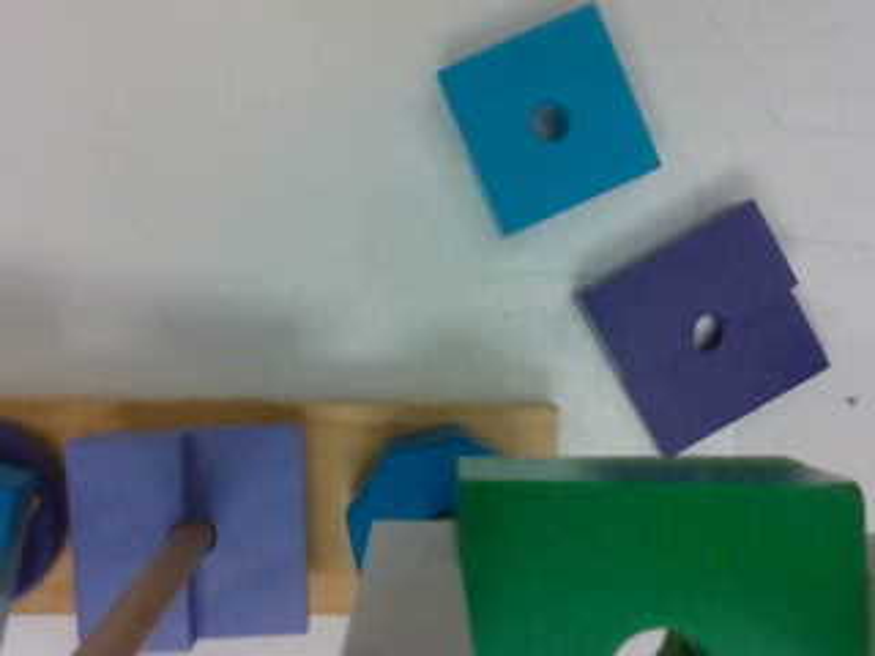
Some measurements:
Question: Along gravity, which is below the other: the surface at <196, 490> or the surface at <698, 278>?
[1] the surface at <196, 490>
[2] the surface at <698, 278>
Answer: [2]

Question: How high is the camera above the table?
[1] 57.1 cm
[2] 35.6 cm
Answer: [2]

